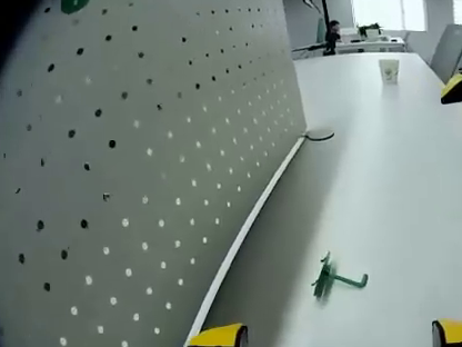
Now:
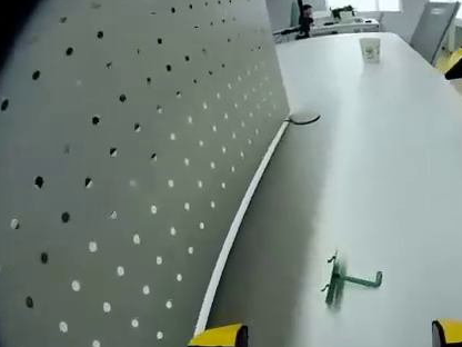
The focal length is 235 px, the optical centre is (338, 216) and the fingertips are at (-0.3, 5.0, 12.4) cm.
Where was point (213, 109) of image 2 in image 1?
[233, 123]
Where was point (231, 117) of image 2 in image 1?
[250, 131]
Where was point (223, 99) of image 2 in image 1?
[243, 114]
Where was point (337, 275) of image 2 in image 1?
[326, 273]
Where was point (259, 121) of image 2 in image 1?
[276, 136]
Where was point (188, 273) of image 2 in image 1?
[189, 279]
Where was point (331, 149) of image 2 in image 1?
[340, 165]
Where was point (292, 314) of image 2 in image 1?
[285, 306]
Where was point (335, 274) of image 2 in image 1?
[325, 271]
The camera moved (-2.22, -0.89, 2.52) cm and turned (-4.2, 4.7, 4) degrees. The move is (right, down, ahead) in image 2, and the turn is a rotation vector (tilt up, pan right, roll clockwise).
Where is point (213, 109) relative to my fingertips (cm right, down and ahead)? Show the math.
Match in image 1: (233, 123)
Lens distortion: too large to triangulate
Depth ≈ 18.7 cm
Right of the camera ≈ -12.0 cm
Down from the camera ≈ -10.3 cm
Offset = (right, down, depth) − fingertips = (-12.0, -10.3, 18.7) − (-0.3, 5.0, 12.4) = (-11.7, -15.3, 6.3) cm
Would the fingertips close on that exact spot? no
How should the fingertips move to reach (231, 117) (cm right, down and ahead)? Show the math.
Match in image 1: (250, 131)
Lens distortion: too large to triangulate
Depth ≈ 21.9 cm
Right of the camera ≈ -11.5 cm
Down from the camera ≈ -10.7 cm
Offset = (right, down, depth) − fingertips = (-11.5, -10.7, 21.9) − (-0.3, 5.0, 12.4) = (-11.2, -15.7, 9.5) cm
Would the fingertips close on that exact spot? no
